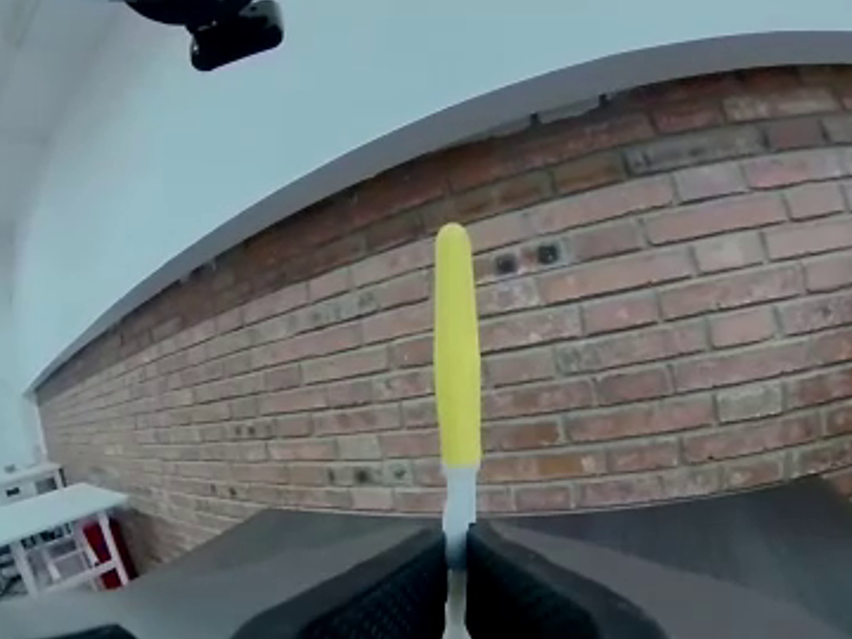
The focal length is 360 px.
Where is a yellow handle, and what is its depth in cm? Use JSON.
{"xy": [457, 356], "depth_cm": 11.6}
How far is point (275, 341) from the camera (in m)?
0.772
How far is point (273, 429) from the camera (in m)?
0.795
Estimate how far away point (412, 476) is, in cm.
67.4
